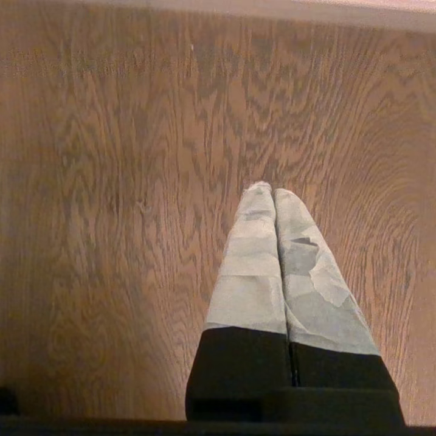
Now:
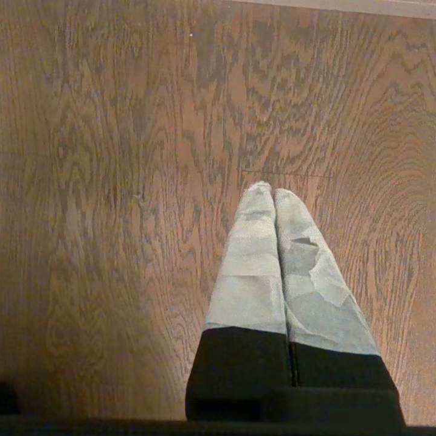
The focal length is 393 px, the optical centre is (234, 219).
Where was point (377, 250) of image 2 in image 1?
[375, 255]
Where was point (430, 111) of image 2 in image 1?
[425, 120]
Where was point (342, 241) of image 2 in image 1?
[340, 247]
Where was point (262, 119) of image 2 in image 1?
[262, 128]
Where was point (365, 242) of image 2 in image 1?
[362, 248]
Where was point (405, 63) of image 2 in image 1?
[399, 74]
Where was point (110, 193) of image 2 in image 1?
[113, 200]
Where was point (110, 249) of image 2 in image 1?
[112, 255]
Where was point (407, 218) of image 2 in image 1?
[404, 224]
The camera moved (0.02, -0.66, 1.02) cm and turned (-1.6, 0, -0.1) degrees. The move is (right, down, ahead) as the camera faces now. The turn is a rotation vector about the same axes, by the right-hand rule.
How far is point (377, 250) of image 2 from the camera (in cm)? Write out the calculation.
In image 1: (375, 255)
Lens distortion: small
Corrected for the turn = (375, 255) rotated by (1.6, 0, 0.1) degrees = (375, 244)
Parallax in y = 244 - 250 = -6 px, too small to triangulate
Depth by eye ≈ 54.8 cm
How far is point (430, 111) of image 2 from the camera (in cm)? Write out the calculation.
In image 1: (425, 120)
Lens distortion: small
Corrected for the turn = (425, 120) rotated by (1.6, 0, 0.1) degrees = (427, 109)
Parallax in x = 427 - 430 = -3 px, too small to triangulate
Depth by eye ≈ 52.9 cm
